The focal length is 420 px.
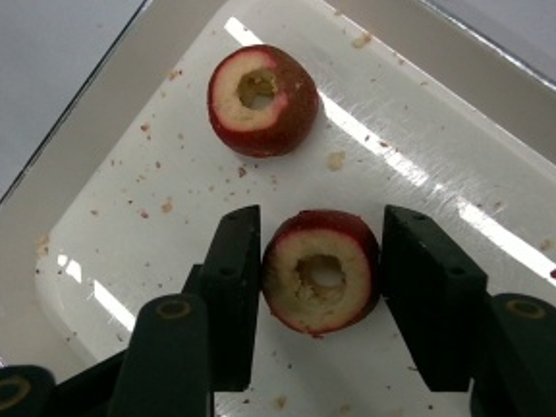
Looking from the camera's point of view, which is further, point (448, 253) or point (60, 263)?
point (60, 263)

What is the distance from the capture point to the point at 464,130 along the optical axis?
0.11 meters

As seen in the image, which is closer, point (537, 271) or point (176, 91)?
point (537, 271)

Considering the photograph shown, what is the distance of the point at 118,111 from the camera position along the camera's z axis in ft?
0.43

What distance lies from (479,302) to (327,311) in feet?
0.09

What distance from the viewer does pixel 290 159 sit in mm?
121

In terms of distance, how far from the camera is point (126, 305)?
5.20 inches

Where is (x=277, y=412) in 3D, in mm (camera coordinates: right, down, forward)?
(0, 57, 118)

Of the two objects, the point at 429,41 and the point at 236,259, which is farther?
the point at 429,41

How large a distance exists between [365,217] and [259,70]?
4.8cm

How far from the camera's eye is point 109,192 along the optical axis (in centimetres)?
13.6

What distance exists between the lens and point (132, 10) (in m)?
0.14

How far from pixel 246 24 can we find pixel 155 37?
0.03 m

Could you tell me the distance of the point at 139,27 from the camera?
0.394 feet

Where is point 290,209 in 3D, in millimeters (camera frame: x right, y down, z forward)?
(4, 0, 120)

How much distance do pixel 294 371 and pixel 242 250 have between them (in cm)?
5.5

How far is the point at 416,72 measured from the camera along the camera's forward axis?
113mm

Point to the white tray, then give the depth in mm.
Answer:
(31,221), 135 mm
